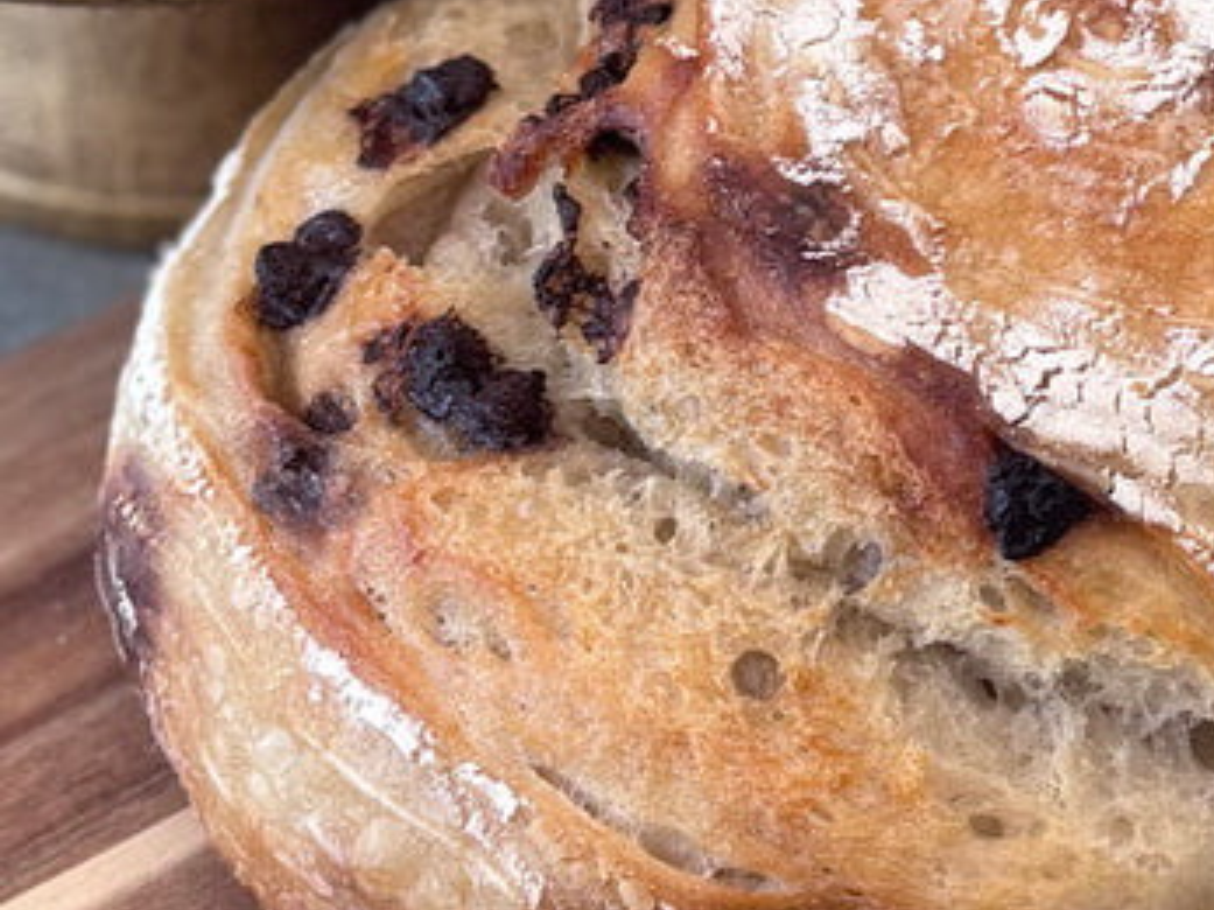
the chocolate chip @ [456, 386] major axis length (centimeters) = 2.4
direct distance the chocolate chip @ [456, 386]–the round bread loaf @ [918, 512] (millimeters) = 58
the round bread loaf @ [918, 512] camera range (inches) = 18.5
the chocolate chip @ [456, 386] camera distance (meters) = 0.483
